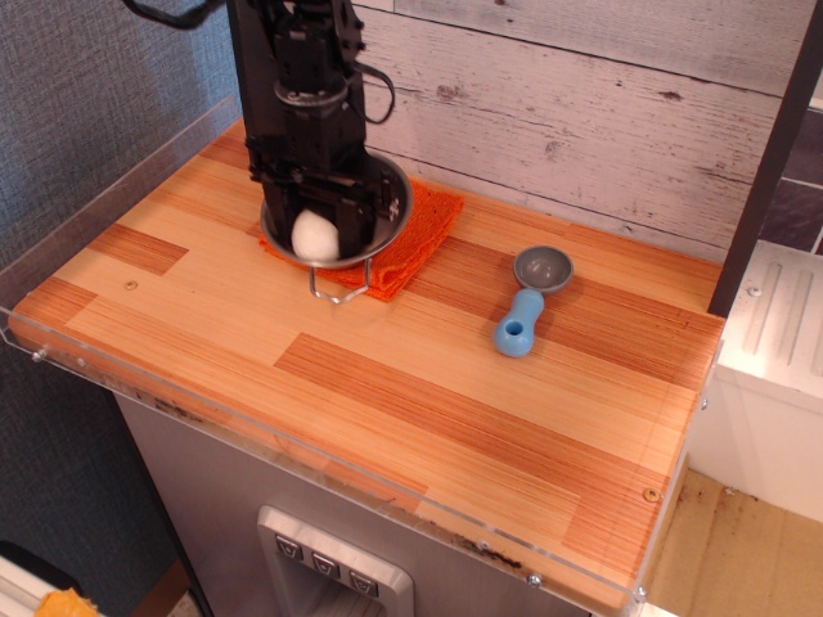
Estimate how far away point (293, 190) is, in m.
0.486
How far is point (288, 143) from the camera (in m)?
0.455
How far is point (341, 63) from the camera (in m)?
0.424
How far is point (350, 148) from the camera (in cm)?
47.2
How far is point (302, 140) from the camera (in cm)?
44.9
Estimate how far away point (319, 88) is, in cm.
42.4
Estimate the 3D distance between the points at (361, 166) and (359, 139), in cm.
3.0
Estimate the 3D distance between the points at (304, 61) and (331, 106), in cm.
2.7
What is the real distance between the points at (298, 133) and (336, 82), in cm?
3.6
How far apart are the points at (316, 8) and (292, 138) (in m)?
0.072
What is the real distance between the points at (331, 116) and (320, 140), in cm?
1.5
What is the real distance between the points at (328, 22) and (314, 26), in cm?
0.9
